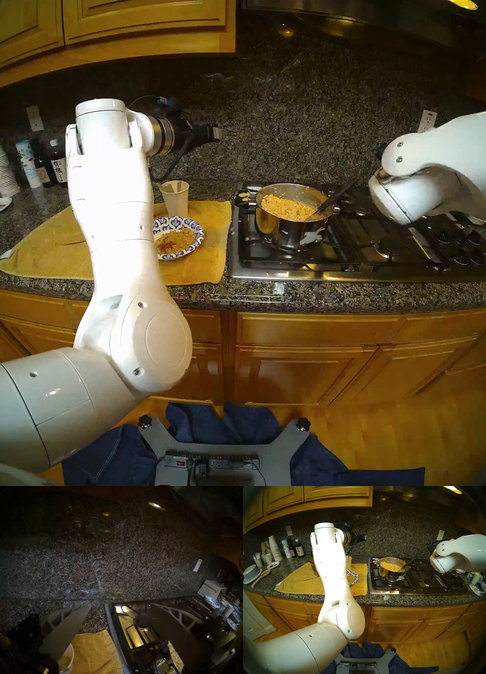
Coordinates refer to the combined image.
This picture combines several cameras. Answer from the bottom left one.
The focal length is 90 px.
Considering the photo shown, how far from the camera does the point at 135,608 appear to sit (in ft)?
1.569

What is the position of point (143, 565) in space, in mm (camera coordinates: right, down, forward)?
(121, -82, 501)

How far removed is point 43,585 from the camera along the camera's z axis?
0.363 meters

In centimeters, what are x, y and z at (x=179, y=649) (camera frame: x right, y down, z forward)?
(4.5, 5.4, 6.1)

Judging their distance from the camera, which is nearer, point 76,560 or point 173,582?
point 76,560

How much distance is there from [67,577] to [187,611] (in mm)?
731

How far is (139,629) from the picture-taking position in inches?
14.59

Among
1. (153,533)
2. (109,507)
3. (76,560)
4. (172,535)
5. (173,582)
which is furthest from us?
(173,582)

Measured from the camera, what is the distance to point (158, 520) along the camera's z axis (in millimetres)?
399

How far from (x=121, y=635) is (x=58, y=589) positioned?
0.341 m

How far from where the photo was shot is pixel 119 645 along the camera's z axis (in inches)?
11.89

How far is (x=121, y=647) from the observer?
0.971 ft

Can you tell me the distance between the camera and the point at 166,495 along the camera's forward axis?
1.112 ft

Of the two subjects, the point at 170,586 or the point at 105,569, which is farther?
the point at 170,586

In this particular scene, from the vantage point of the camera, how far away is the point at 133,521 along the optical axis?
36.9 cm

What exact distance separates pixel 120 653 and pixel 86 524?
0.467 metres

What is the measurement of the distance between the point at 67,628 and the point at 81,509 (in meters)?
0.372
